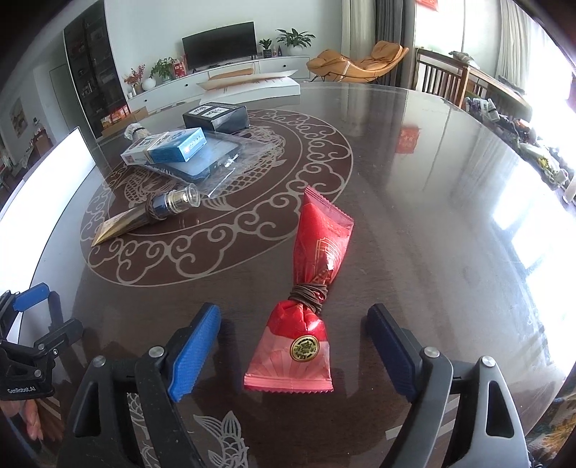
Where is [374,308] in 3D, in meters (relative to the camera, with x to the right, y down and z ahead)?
(0.045, 0.033, 0.111)

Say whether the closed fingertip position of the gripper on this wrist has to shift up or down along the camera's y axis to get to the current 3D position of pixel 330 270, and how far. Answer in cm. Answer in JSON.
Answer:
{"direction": "up", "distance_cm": 2.4}

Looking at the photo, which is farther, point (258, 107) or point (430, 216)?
point (258, 107)

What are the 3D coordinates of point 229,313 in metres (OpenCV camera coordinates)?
(-0.038, 0.041, 0.129)

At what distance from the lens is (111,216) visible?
19.6cm

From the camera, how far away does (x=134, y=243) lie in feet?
0.551

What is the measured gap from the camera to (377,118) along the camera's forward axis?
0.299 m

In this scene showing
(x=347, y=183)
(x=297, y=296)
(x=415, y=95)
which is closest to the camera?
(x=297, y=296)

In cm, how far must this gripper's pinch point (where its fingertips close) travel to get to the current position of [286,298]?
0.8

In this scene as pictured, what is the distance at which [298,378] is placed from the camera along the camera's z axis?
0.299 ft

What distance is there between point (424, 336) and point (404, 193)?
0.131 m

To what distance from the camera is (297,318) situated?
0.098 meters

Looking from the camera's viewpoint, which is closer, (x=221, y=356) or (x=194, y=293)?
(x=221, y=356)

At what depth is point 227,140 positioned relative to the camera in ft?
0.732

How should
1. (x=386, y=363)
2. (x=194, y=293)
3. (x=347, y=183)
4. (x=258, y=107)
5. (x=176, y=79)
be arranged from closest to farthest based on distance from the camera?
(x=386, y=363) → (x=194, y=293) → (x=347, y=183) → (x=258, y=107) → (x=176, y=79)

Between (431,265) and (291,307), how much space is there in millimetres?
110

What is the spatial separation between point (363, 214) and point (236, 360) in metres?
0.140

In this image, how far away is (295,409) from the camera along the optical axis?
0.308 ft

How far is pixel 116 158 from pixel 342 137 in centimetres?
40.6

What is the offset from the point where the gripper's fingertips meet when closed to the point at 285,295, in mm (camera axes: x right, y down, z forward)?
(-5, -7, 6)

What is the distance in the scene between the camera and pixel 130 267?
15.2cm

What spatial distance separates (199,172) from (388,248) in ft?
0.597

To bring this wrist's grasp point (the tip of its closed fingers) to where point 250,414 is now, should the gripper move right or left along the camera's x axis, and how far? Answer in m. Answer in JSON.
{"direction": "left", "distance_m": 0.023}

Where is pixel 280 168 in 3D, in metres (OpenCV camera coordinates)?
(-0.012, -0.080, 0.215)

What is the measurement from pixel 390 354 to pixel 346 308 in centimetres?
4.7

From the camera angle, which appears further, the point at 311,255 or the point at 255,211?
the point at 255,211

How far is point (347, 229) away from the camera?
0.452ft
